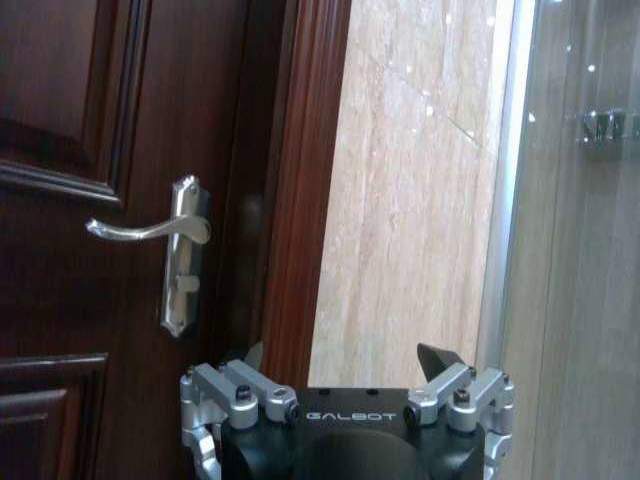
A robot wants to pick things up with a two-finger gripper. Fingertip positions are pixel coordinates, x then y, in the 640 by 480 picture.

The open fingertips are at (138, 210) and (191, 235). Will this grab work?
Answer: No

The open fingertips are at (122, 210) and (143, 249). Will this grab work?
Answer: Yes

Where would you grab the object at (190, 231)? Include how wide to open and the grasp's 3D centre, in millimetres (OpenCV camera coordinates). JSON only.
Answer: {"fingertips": [[151, 249], [153, 207]], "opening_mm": 35, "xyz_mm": [-188, -11, 355]}

